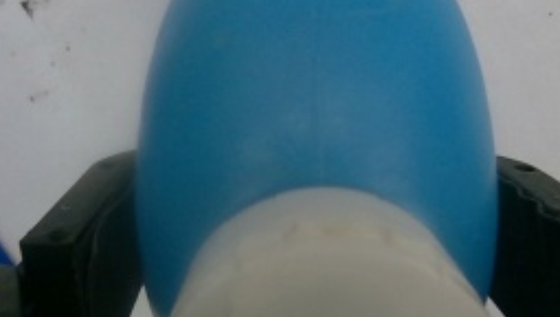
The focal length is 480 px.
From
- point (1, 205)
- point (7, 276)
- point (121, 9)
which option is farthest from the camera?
point (1, 205)

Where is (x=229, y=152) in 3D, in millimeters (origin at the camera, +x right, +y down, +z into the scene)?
(-8, -1, 72)

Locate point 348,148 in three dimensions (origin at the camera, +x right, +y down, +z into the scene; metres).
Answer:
(0.010, -0.001, 0.069)

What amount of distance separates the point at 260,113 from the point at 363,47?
0.019 m

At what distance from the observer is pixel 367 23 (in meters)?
0.076

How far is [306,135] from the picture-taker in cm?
7.0

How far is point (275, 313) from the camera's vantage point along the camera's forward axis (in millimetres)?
51

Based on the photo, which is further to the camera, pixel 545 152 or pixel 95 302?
pixel 545 152

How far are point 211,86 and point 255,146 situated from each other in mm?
13

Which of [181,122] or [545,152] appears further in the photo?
[545,152]

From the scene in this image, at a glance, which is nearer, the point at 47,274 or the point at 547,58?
the point at 47,274

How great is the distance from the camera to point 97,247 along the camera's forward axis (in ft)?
0.245

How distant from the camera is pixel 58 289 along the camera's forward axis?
70 mm

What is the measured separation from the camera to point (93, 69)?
22.0 cm

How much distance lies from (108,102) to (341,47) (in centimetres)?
17.7

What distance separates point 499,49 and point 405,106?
169 millimetres

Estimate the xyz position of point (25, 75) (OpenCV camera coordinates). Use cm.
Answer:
(-12.2, -3.9, 22.1)

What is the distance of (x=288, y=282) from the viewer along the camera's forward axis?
52 millimetres

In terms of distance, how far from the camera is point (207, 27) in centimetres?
7.9

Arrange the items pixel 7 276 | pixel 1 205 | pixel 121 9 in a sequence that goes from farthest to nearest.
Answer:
1. pixel 1 205
2. pixel 121 9
3. pixel 7 276

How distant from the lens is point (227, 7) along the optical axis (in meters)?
0.079

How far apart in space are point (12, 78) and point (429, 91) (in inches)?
8.36

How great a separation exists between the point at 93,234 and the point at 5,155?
0.192 meters
